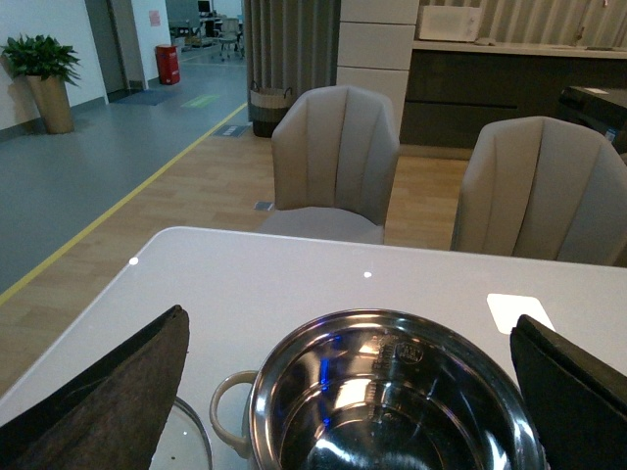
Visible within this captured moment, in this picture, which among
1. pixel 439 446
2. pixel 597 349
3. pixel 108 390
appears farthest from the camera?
pixel 597 349

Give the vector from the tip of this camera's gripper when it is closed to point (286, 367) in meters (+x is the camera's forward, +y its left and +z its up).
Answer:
(0.264, 0.033, -0.098)

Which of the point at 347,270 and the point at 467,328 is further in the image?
the point at 347,270

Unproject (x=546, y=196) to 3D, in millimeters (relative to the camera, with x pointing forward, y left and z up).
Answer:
(1135, -683, 130)

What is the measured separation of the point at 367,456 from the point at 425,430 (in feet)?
0.22

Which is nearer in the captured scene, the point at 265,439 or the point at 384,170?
the point at 265,439

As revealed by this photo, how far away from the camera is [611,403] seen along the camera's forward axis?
71mm

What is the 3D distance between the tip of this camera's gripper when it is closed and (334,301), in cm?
56.8

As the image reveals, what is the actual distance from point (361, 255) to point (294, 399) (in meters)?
0.44

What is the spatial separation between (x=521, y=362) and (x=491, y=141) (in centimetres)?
111.7

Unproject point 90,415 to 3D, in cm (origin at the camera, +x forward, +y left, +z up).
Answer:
(6.3, 3.6, -2.9)

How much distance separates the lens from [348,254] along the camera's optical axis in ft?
2.60

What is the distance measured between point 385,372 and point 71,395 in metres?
0.40

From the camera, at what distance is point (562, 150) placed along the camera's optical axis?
1079 millimetres

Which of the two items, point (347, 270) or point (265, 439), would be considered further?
point (347, 270)

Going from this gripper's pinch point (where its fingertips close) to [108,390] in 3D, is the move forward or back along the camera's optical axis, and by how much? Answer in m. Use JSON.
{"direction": "back", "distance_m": 0.033}

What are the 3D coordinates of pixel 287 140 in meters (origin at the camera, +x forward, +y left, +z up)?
(1.433, 0.092, 0.367)

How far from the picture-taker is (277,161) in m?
1.47

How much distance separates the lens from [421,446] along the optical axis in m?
0.40

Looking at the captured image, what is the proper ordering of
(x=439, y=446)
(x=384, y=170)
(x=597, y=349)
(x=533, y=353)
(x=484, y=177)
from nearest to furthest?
(x=533, y=353) < (x=439, y=446) < (x=597, y=349) < (x=484, y=177) < (x=384, y=170)

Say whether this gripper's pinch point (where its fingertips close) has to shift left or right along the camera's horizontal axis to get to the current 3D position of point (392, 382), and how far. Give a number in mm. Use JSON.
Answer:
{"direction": "right", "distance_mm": 79}

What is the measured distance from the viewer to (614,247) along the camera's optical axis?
1.06 m

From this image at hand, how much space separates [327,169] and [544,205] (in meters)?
0.75

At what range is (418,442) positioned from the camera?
0.41 meters

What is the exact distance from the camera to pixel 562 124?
1.06m

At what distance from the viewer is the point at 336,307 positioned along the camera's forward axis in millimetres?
648

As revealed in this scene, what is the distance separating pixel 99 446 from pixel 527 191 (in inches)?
50.44
